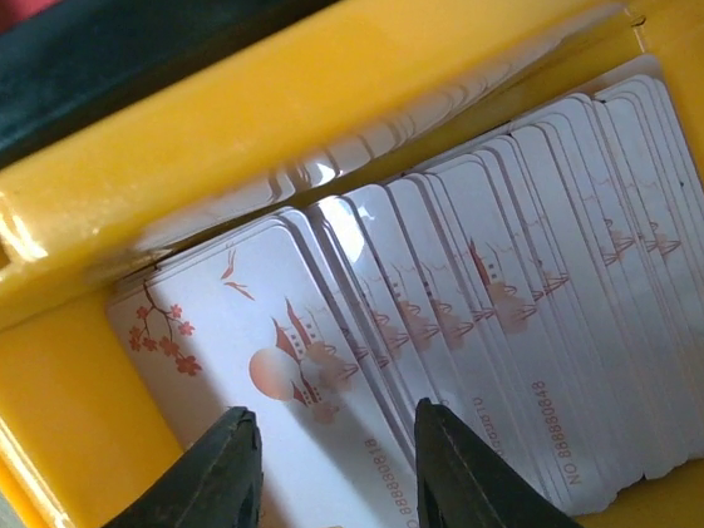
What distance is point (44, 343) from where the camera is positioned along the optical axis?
0.306ft

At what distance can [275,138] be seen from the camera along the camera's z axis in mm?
46

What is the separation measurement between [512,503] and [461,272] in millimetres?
53

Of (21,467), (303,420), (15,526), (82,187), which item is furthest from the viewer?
(15,526)

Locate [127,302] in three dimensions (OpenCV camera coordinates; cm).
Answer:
(-4.9, 0.9, 10.6)

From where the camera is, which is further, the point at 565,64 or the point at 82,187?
the point at 565,64

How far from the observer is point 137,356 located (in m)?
0.108

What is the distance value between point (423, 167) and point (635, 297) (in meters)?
0.054

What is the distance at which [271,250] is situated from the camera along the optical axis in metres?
0.103

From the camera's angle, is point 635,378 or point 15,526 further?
point 15,526

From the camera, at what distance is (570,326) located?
0.352ft

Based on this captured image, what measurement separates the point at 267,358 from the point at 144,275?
0.105ft

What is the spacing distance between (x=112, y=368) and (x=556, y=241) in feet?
0.329

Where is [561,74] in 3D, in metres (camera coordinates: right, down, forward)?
(0.046, -0.042, 0.109)

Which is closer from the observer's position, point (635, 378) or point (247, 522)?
point (247, 522)

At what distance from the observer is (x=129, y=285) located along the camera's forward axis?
10.7cm

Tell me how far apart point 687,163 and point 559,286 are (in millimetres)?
37

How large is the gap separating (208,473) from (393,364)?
0.050 m

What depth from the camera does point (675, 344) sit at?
11.0 centimetres

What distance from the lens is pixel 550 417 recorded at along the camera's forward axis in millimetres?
109

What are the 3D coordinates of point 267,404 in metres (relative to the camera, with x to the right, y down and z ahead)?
(-0.019, 0.031, 0.108)

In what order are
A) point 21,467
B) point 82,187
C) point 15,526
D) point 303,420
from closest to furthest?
point 82,187, point 21,467, point 303,420, point 15,526

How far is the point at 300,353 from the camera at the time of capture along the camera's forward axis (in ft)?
0.348
